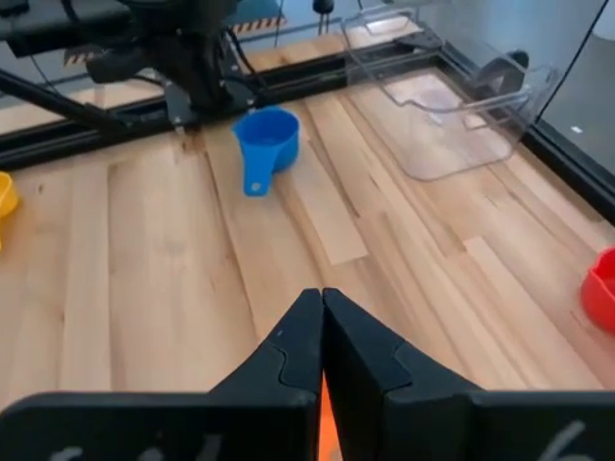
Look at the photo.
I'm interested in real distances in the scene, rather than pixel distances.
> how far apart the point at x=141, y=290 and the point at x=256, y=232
0.138 meters
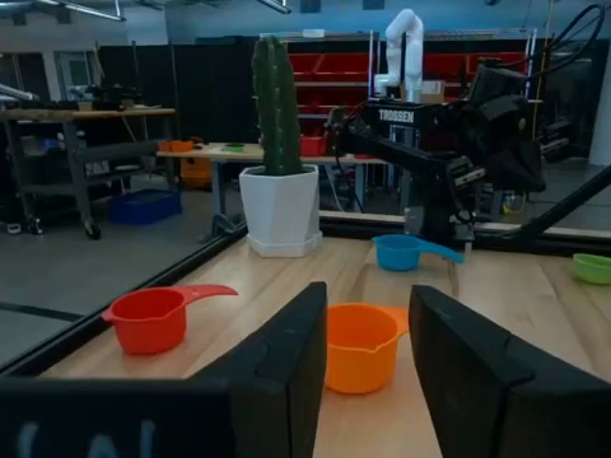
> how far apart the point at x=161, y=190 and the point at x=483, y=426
4.841 meters
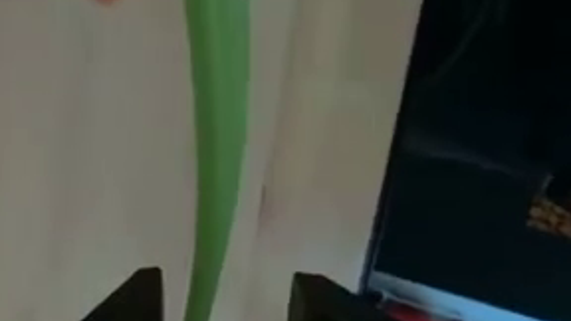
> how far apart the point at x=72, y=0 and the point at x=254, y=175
0.124 meters
